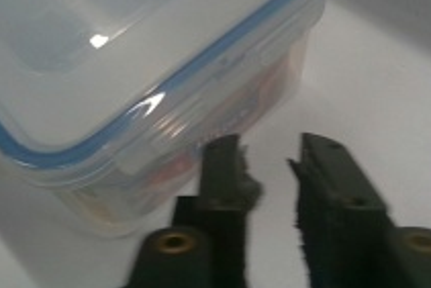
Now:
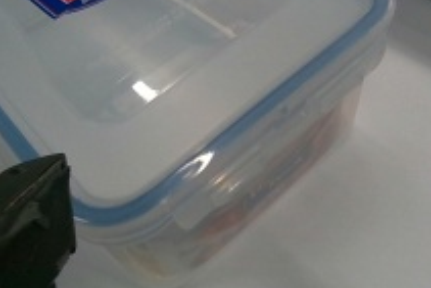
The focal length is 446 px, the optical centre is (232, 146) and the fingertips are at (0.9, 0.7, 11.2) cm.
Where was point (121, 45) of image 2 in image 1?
out of view
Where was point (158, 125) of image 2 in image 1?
[101, 74]
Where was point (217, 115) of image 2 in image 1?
[160, 65]
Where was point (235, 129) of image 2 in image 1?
[176, 79]
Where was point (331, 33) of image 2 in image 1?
out of view
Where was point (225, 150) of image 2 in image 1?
[165, 99]
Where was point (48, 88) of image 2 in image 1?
out of view
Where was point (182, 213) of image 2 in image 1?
[125, 158]
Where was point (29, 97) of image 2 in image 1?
out of view
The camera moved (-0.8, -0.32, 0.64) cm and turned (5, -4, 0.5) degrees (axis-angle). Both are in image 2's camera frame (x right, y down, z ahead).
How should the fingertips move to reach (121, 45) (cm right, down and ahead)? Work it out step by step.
Same point in image 1: out of view, so can't triangulate
Estimated depth ~ 14.7 cm
Right of the camera = (x - centre x) * depth / focal length = (121 - 232) * 14.7 / 446 = -3.7 cm
Down from the camera = (y - centre y) * depth / focal length = (45 - 146) * 14.7 / 446 = -3.3 cm
Offset = (right, down, depth) - fingertips = (-3.7, -3.3, 14.7) - (0.9, 0.7, 11.2) = (-4.6, -4.0, 3.5) cm
Between the fingers? no
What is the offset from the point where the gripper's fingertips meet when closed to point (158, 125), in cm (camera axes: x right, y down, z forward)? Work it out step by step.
Same point in image 1: (101, 74)
Lens distortion: small
With the camera's turn undone = (101, 74) rotated by (-5, 4, -0.5) degrees = (135, 115)
Parallax in x = 135 - 158 = -23 px
Pixels from centre = 135 - 232 = -97 px
Depth = (focal length * move right - pixels from centre * move ahead) / parallax = (446 * (-0.8) - (-97) * 0.64) / (-23) = (-356.8 - (-62.08)) / (-23) = -294.72 / (-23) = 12.8 cm
Right of the camera = (x - centre x) * depth / focal length = (158 - 232) * 12.8 / 446 = -2.1 cm
Down from the camera = (y - centre y) * depth / focal length = (125 - 146) * 12.8 / 446 = -0.6 cm
Offset = (right, down, depth) - fingertips = (-2.1, -0.6, 12.8) - (0.9, 0.7, 11.2) = (-3.0, -1.3, 1.6) cm
Between the fingers? no
